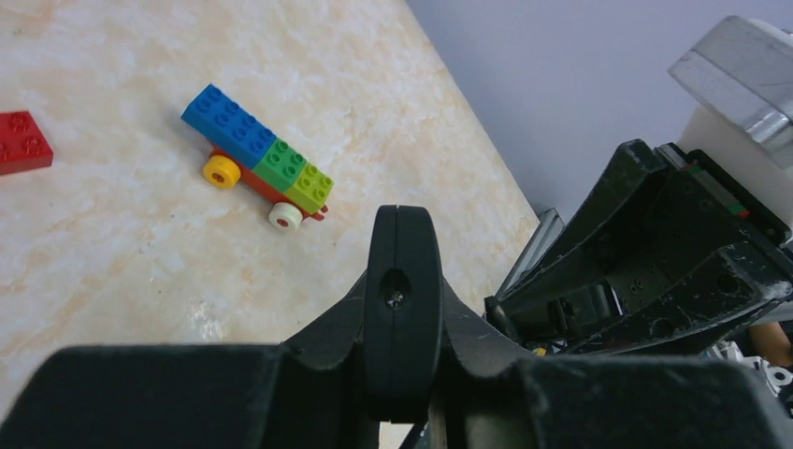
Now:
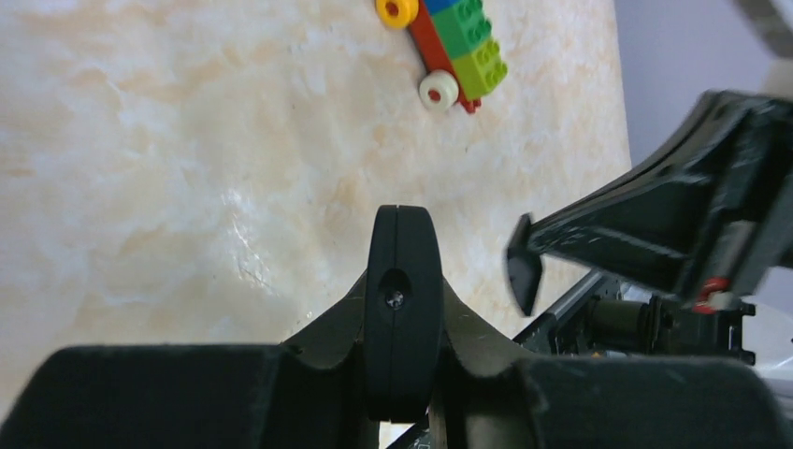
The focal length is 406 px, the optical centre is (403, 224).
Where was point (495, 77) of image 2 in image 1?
[321, 191]
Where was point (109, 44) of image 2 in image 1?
out of view
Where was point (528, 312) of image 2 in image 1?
hidden
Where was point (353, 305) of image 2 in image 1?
on the gripper
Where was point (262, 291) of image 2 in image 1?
out of view
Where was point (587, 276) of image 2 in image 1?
[502, 287]
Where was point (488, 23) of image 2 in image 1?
[299, 156]
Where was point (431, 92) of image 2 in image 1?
[279, 220]
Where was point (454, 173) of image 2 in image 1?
[329, 269]
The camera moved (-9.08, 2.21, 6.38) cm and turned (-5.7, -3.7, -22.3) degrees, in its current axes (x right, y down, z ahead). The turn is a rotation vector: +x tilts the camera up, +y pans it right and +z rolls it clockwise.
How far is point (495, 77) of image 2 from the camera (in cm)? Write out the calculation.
Match in image 1: (321, 191)
Lens distortion: small
Without the rotation = (321, 191) rotated by (5.7, 3.7, 22.3) degrees = (373, 127)
Shift in x = 373 − 495 = -122 px
Pixels from centre = 373 − 403 = -30 px
Depth = (focal length × move right − pixels from centre × move ahead) ÷ shift = (406 × (-9.08) − (-30) × 6.38) ÷ (-122) = (-3686.48 − (-191.4)) ÷ (-122) = -3495.08 ÷ (-122) = 28.6 cm
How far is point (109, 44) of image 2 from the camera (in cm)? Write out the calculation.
Match in image 1: out of view, so can't triangulate
Depth ≈ 17.1 cm
